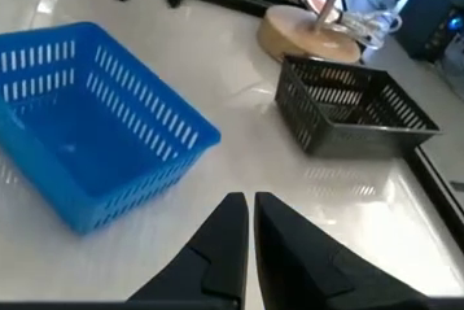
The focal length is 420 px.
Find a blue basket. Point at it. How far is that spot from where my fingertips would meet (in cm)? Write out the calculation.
Where the fingertips would meet: at (261, 220), depth ~ 10.9 cm
Blue basket: at (101, 134), depth ~ 33.4 cm
Ahead = object depth - fingertip depth = 33.4 - 10.9 = 22.5 cm
Right of the fingertips ~ -10.5 cm
Down from the fingertips ~ -2.9 cm
Total distance = sqrt(ahead**2 + right**2 + down**2) = sqrt(22.5**2 + (-10.5)**2 + (-2.9)**2) = 25.0 cm
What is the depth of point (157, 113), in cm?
32.0
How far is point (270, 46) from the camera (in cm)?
54.4
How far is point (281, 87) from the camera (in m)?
0.441
